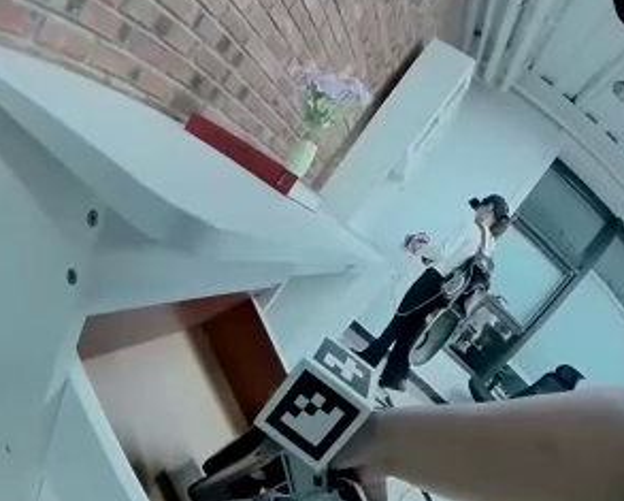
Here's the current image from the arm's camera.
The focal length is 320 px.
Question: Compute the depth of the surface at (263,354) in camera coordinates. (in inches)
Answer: About 17.7in.

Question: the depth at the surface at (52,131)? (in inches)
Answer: Roughly 4.2in from the viewpoint.

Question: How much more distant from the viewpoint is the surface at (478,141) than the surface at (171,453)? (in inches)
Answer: 109.6in, approximately.

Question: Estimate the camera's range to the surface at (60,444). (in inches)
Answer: About 6.5in from the camera.

